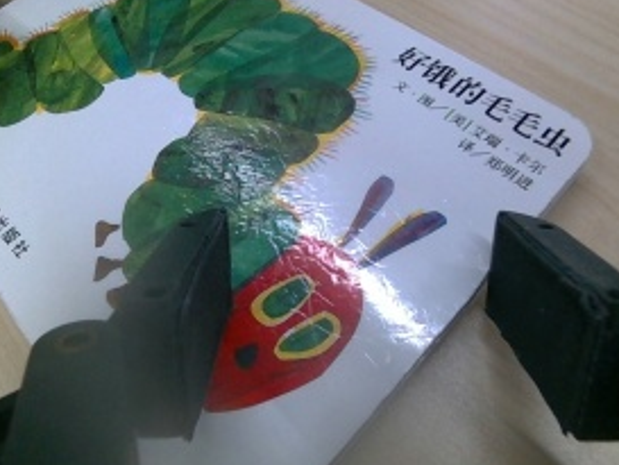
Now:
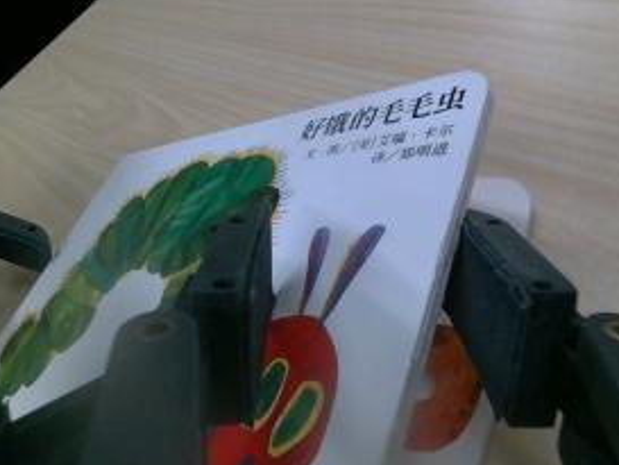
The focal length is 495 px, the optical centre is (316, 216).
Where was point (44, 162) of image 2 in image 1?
out of view
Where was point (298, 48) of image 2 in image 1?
out of view
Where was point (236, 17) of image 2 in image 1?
out of view
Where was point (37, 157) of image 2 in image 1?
out of view
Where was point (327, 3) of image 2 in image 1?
out of view
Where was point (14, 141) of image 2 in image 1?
out of view
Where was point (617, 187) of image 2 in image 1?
out of view
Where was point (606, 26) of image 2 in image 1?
out of view
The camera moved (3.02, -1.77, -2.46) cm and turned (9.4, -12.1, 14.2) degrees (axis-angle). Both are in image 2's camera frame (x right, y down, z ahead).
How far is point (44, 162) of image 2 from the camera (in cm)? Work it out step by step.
Match in image 1: out of view, so can't triangulate
Depth ~ 30.6 cm
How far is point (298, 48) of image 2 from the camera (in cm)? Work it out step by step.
Match in image 1: out of view, so can't triangulate
Depth ~ 25.0 cm
